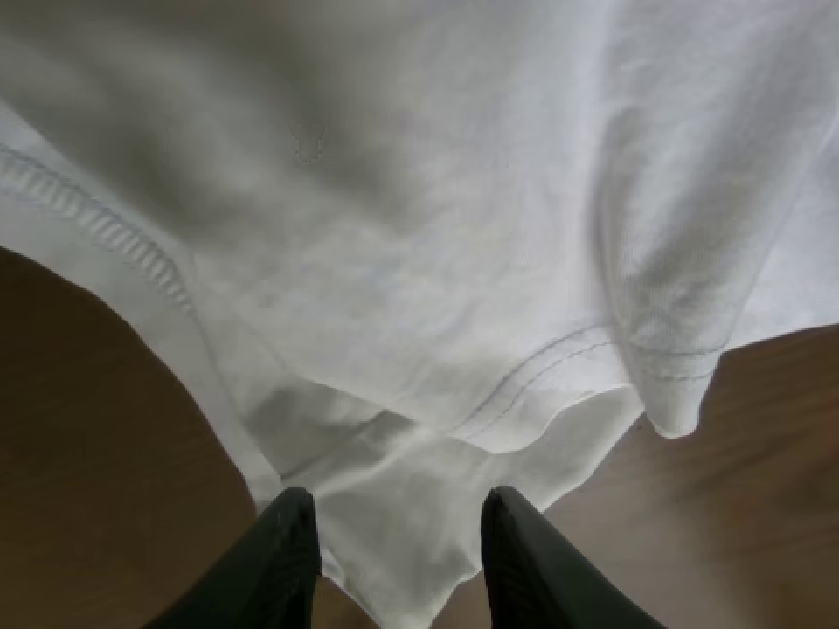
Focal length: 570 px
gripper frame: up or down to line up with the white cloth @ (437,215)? In the tool frame, pointing straight at the white cloth @ (437,215) requires the gripper to move up.
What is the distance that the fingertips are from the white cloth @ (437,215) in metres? From the fingertips, the distance to the white cloth @ (437,215) comes to 0.065m.
